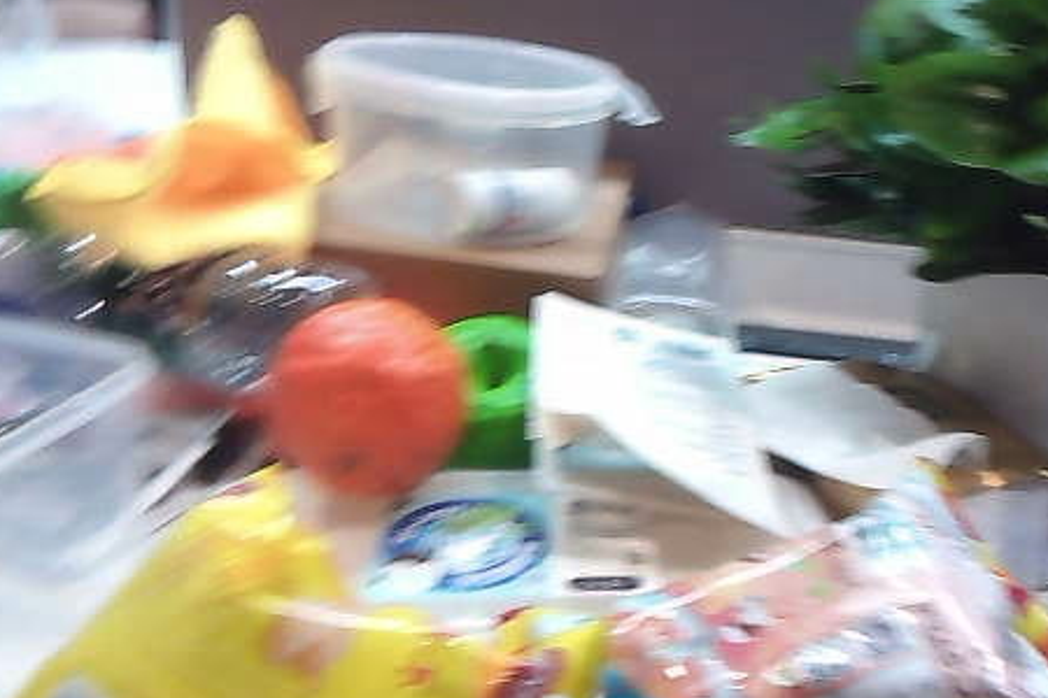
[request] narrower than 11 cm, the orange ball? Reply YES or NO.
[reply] YES
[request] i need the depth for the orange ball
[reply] 38.7 cm
